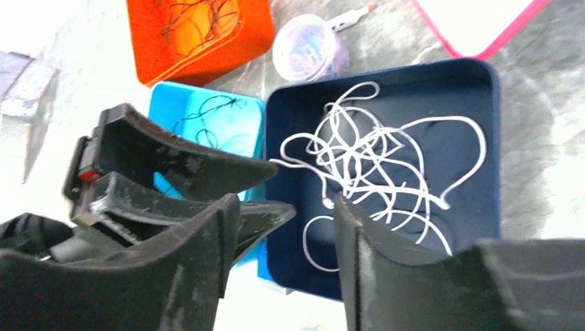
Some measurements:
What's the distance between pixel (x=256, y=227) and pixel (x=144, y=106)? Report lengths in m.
0.373 meters

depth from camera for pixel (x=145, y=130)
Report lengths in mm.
195 millimeters

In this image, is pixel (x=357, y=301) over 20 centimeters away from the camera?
no

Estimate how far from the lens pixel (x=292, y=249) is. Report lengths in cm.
30.9 centimeters

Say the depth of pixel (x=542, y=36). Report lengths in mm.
219 millimeters

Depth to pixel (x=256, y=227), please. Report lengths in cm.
20.6 centimeters

